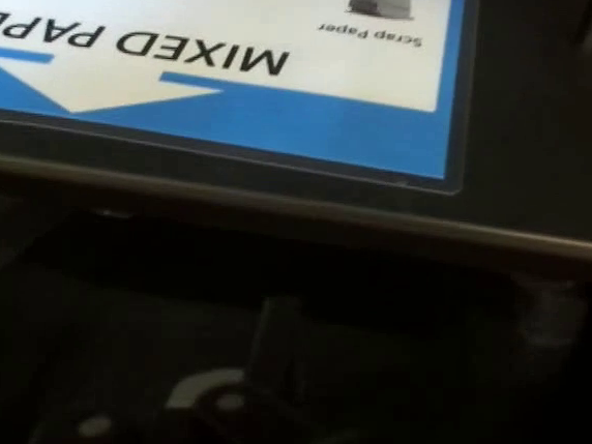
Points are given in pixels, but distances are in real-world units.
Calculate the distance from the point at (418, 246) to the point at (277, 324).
13.8 cm

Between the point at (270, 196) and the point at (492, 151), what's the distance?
8.9 cm

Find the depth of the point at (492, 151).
29.1 cm

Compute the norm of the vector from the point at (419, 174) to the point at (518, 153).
4.3 cm

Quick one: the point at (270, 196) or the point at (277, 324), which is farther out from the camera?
the point at (270, 196)

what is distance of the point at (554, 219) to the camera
26.6 cm

